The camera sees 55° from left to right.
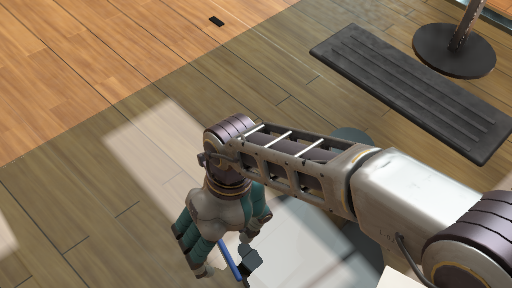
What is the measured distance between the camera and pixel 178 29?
278.5 centimetres

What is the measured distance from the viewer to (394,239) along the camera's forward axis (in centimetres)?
51.1

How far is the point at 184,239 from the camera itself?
96.5cm

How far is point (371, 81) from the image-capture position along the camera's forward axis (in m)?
1.480

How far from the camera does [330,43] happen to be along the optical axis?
158.1 cm

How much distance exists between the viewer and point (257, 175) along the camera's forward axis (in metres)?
0.710

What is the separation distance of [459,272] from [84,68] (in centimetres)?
238.8

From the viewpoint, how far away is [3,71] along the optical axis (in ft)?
8.025

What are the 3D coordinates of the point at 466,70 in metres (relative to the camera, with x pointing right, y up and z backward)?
(0.674, 0.235, -1.566)

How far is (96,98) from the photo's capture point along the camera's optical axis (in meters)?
2.385

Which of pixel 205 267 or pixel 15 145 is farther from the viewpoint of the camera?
pixel 15 145

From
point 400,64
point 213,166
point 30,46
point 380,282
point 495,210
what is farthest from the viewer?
point 30,46

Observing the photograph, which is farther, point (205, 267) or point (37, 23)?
point (37, 23)

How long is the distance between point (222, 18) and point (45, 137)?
1.240m

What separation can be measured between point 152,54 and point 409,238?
2.324m

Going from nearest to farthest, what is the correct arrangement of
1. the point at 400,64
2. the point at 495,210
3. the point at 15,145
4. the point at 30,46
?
the point at 495,210 → the point at 400,64 → the point at 15,145 → the point at 30,46

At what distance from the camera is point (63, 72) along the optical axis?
97.63 inches

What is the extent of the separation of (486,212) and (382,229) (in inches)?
4.23

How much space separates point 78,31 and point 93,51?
0.195 metres

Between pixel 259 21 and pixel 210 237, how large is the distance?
2203 millimetres

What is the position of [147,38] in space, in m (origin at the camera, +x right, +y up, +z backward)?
(-0.601, 0.584, -2.710)

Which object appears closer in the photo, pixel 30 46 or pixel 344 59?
pixel 344 59

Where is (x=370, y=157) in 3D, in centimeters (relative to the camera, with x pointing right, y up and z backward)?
(12.8, -1.5, -54.6)
